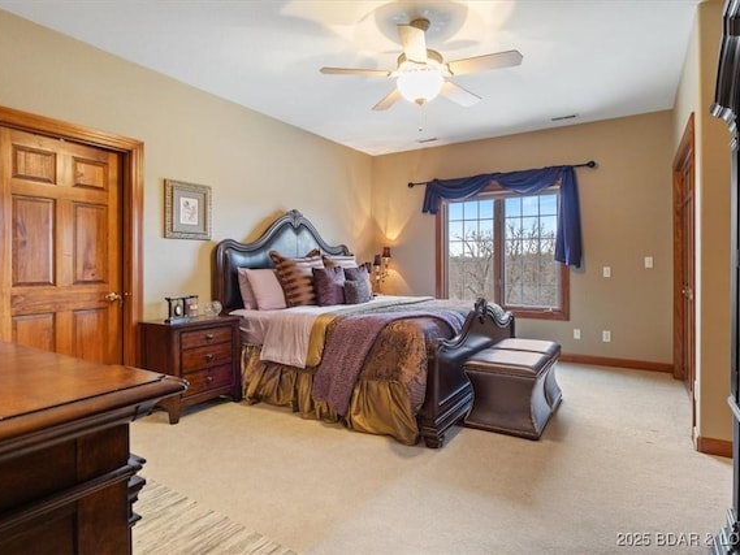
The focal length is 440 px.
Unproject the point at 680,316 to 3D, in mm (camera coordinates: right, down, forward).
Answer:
(3080, 386, 4241)

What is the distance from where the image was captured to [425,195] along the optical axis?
590 cm

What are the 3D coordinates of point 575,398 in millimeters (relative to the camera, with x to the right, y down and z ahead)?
(1742, 1023, 3659)

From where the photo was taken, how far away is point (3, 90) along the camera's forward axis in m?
2.85

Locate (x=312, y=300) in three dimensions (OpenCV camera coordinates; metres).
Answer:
(-0.53, 0.22, 4.15)

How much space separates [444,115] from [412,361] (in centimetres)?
299

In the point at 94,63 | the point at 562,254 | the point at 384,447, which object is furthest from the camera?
the point at 562,254

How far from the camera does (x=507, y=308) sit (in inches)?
214

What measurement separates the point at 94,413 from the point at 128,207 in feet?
10.8

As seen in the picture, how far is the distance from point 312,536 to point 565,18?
3.28 m

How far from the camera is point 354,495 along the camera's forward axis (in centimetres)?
218

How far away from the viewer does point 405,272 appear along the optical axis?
6200 mm

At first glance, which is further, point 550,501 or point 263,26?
point 263,26

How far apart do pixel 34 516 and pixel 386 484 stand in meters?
1.90

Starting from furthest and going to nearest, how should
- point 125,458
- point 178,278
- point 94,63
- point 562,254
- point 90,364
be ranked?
point 562,254
point 178,278
point 94,63
point 90,364
point 125,458

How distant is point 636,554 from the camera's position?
5.56 feet

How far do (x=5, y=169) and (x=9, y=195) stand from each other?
0.16m

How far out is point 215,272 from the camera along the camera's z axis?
4.16 meters

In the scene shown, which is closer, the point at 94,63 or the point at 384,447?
the point at 384,447

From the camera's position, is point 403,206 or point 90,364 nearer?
point 90,364

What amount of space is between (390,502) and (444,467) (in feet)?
1.54

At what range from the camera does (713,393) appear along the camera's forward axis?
2.55 m

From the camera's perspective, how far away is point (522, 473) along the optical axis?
2.35m
